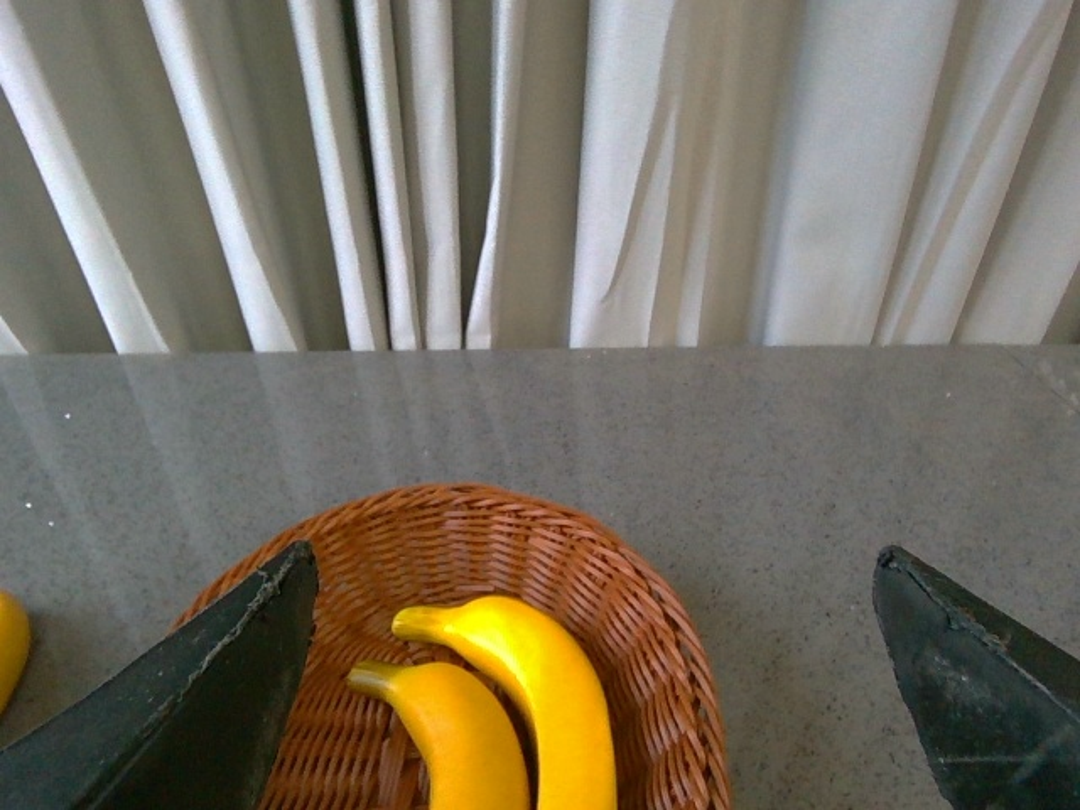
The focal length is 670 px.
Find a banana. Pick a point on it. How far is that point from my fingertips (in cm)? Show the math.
Where the fingertips would meet: at (592, 563), depth ≈ 10.0 cm
Banana: at (456, 721), depth ≈ 27.7 cm
Ahead = object depth - fingertip depth = 27.7 - 10.0 = 17.7 cm
Right of the fingertips ≈ -4.2 cm
Down from the fingertips ≈ 10.6 cm
Total distance = √(ahead² + right² + down²) = √(17.7² + (-4.2)² + 10.6²) = 21.1 cm
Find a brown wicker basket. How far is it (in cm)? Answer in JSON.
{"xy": [395, 549], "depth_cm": 36.9}
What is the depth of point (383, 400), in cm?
57.7
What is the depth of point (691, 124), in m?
0.517
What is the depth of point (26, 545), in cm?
43.6
